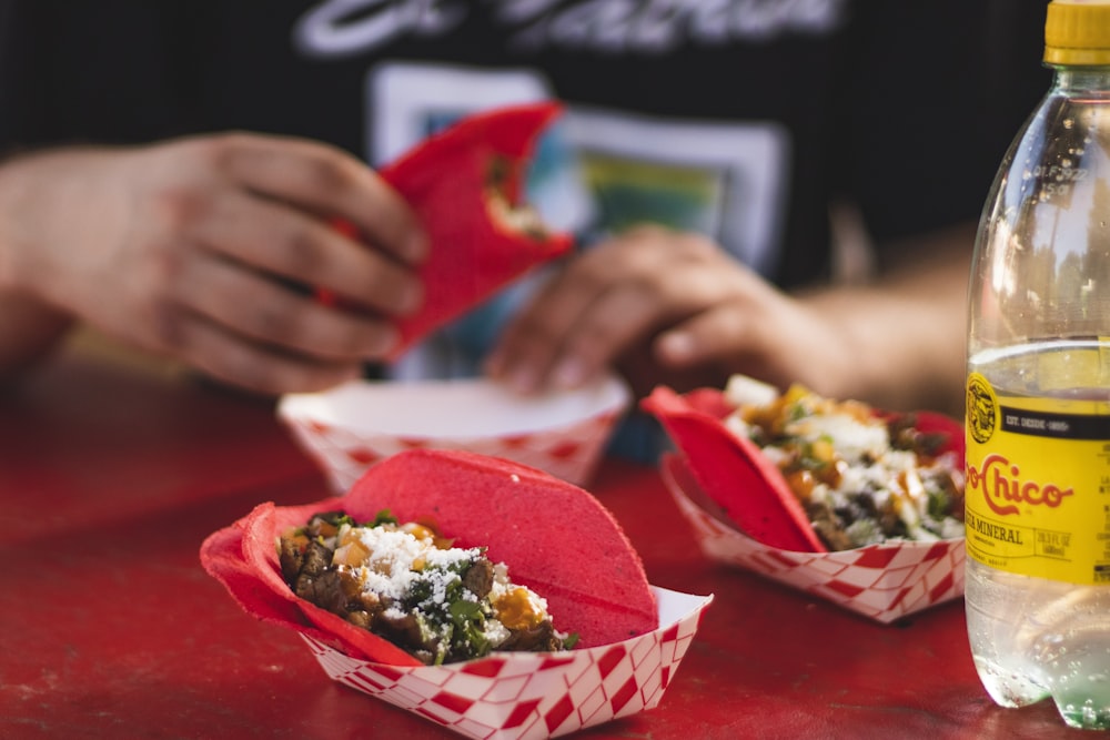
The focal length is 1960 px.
Which lies at a shorter distance from the camera: the checkered paper food tray at <834, 571> or the disposable food container at <454, 425>?
It's the checkered paper food tray.
At what distance from the camera does the red tortilla at <471, 516> appear?
Close to 58.4 cm.
I'd like the real length of the disposable food container at <454, 425>, please.
around 13.5 cm
